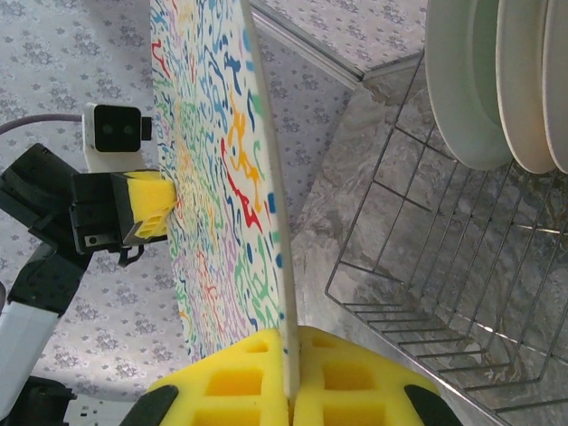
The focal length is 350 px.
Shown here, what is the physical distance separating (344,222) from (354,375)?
24.54 inches

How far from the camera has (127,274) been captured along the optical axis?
2.587 ft

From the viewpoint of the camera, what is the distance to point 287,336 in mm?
68

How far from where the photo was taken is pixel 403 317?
0.481 m

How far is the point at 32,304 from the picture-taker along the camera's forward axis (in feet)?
1.241

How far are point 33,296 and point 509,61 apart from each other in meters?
0.479

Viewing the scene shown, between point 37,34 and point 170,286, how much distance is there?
0.569 meters

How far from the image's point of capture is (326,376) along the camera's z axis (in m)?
0.070

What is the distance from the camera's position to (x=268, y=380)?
0.215 ft

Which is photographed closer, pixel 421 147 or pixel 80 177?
pixel 80 177

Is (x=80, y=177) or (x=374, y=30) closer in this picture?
(x=80, y=177)

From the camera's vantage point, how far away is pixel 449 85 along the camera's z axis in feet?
0.957

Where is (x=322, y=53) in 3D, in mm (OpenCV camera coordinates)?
(92, -382, 842)

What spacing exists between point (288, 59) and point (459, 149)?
24.29 inches

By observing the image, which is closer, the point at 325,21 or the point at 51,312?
the point at 51,312

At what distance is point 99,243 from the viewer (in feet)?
0.999

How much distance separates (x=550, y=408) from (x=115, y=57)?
2.804ft

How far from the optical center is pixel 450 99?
0.976 feet

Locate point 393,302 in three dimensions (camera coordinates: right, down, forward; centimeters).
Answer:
(15.8, 12.9, 50.5)

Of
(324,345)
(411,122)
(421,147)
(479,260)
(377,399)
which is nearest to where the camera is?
(377,399)

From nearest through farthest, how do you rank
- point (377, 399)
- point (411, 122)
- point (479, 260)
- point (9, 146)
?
point (377, 399), point (479, 260), point (411, 122), point (9, 146)

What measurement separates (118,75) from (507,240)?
742 millimetres

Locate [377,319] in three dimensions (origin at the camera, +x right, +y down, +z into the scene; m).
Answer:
(0.138, 0.158, 0.519)
